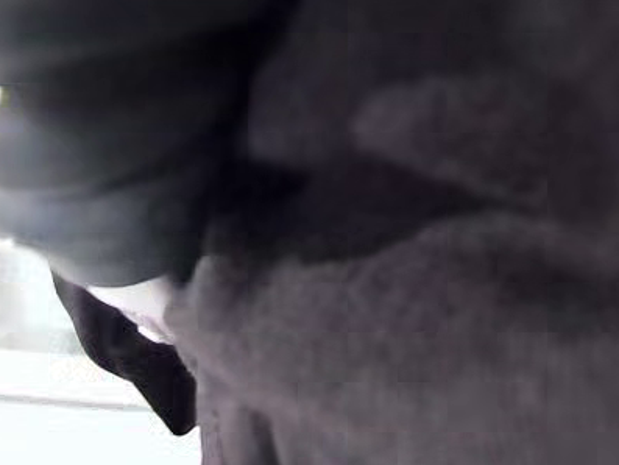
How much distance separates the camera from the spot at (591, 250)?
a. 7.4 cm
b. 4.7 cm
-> a
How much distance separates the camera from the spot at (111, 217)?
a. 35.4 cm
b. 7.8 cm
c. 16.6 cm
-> b
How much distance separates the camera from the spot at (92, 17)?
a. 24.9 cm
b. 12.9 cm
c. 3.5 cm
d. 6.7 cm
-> d
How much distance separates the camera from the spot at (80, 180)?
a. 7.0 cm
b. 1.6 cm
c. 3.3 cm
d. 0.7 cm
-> a
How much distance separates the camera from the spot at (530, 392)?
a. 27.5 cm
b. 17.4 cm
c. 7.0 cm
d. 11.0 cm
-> c
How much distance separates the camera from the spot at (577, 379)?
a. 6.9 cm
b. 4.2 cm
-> a
